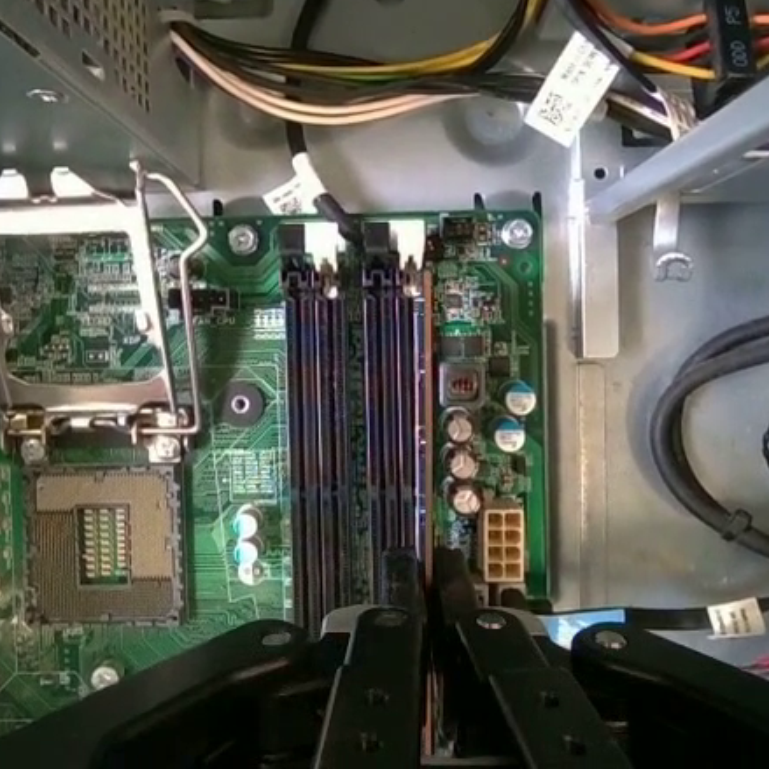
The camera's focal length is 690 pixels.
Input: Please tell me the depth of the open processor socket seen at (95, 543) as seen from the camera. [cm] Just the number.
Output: 18.5
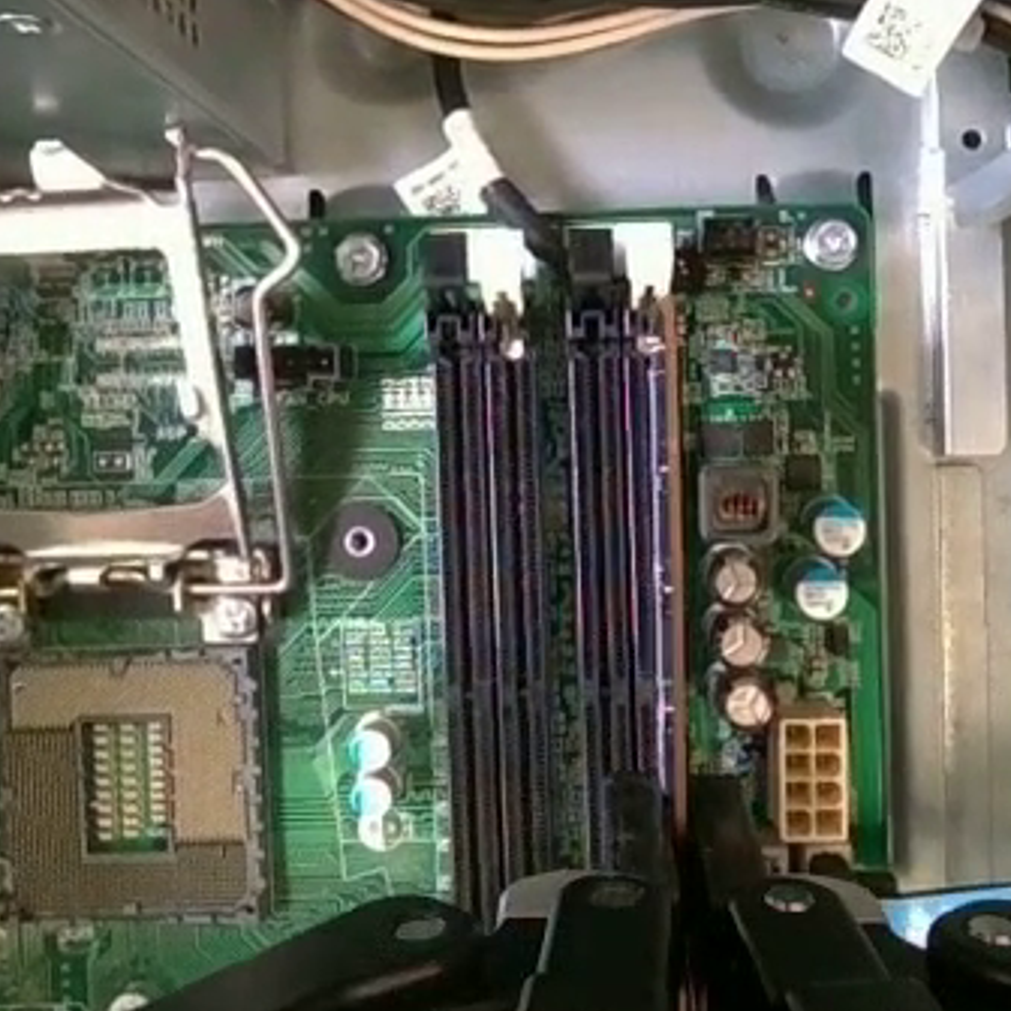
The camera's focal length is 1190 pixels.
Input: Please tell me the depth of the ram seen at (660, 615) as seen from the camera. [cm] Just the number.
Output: 17.6
